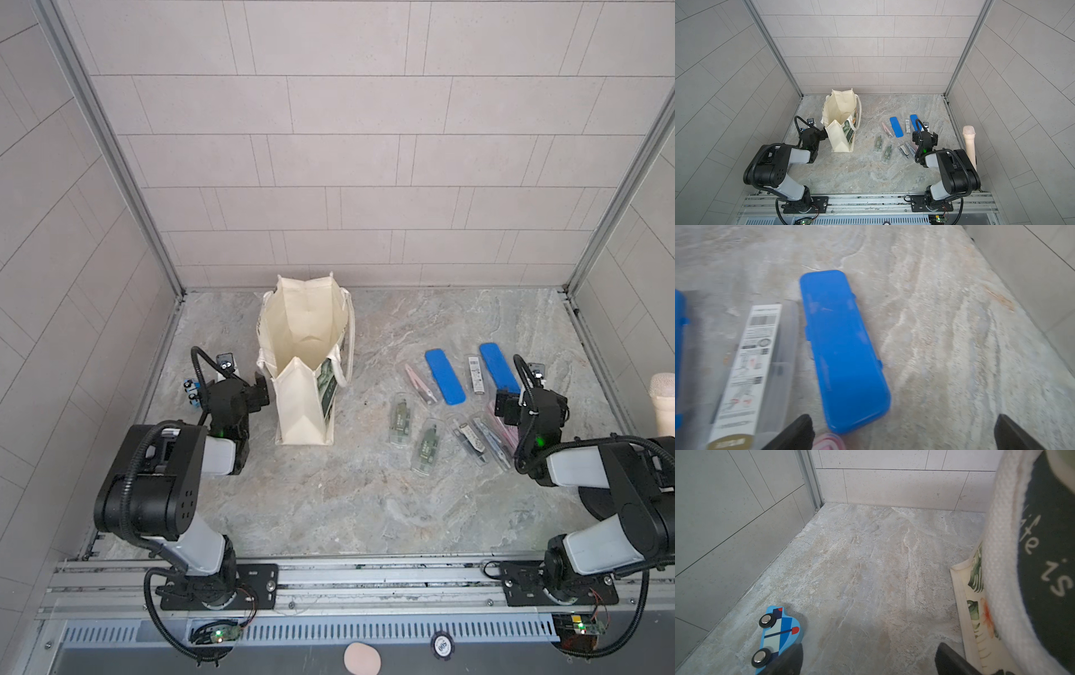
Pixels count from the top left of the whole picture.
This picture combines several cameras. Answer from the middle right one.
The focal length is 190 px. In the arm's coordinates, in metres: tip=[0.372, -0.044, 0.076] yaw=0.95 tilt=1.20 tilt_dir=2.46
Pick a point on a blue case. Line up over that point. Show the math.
Blue case: at (844, 350)
Spot straight below the gripper: (889, 446)
Offset right in the image ≈ -0.046 m
Offset up in the image ≈ 0.063 m
Image right, in the arm's axes = (cos(yaw), sin(yaw)) = (cos(0.95), sin(0.95)) = (0.582, 0.813)
Image up, in the arm's axes = (-sin(yaw), cos(yaw)) = (-0.813, 0.582)
Move = offset right * image right + offset up * image up = -0.046 * (0.582, 0.813) + 0.063 * (-0.813, 0.582) = (-0.078, -0.001) m
Goal = tip + move = (0.372, -0.044) + (-0.078, -0.001) = (0.294, -0.045) m
Distance to move = sqrt((-0.078)^2 + (-0.001)^2) = 0.078 m
Already lined up (within 0.02 m)? 0.078 >= 0.02, so no
